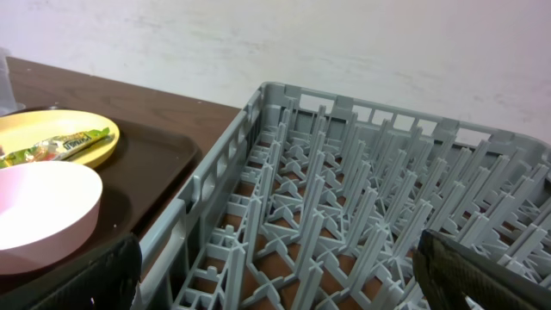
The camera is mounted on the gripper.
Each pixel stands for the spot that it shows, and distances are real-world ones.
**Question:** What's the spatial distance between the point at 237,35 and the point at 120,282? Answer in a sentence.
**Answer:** distance from the point at 237,35 to the point at 120,282 is roughly 554 mm

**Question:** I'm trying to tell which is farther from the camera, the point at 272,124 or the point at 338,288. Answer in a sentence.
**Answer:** Comparing how far the point at 272,124 and the point at 338,288 are from the camera, the farther is the point at 272,124.

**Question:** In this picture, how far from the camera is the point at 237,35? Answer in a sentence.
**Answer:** Measured from the camera, the point at 237,35 is 557 mm away.

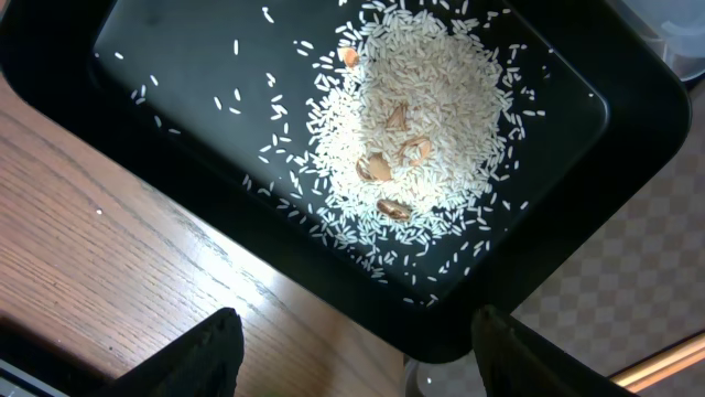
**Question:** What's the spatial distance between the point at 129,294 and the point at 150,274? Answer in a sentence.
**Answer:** distance from the point at 129,294 to the point at 150,274 is roughly 23 mm

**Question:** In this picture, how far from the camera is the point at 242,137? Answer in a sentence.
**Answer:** Measured from the camera, the point at 242,137 is 201 mm away.

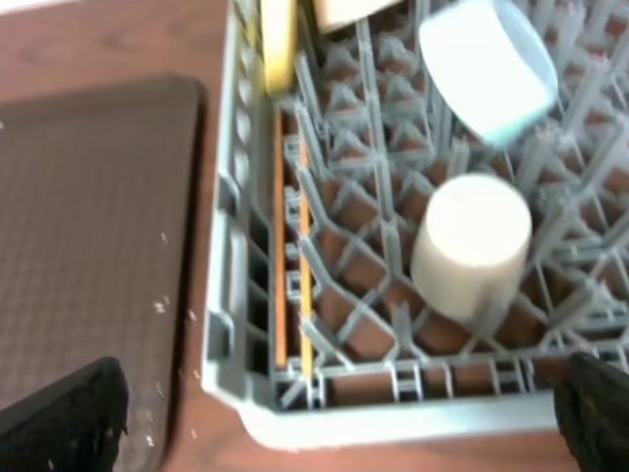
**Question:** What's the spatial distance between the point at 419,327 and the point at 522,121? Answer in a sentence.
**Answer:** distance from the point at 419,327 to the point at 522,121 is roughly 165 mm

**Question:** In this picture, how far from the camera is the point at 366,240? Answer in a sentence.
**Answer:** Measured from the camera, the point at 366,240 is 365 mm away.

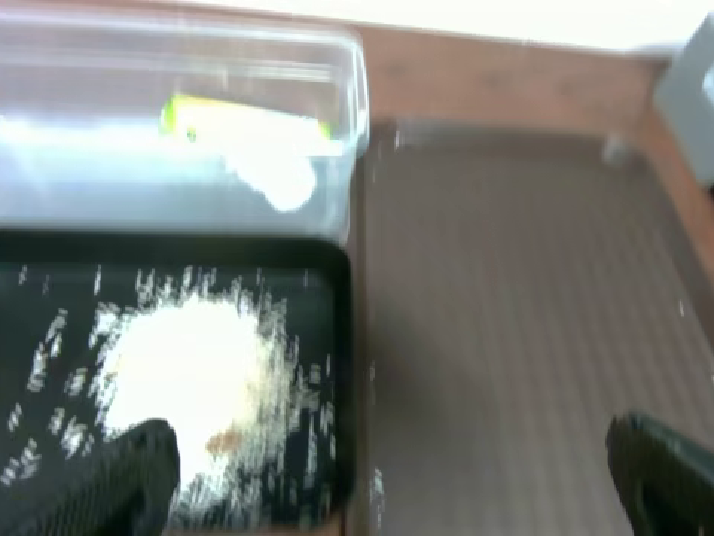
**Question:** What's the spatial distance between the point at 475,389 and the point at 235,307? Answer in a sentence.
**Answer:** distance from the point at 475,389 to the point at 235,307 is roughly 177 mm

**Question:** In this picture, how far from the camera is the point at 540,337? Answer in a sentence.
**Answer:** Measured from the camera, the point at 540,337 is 353 mm away.

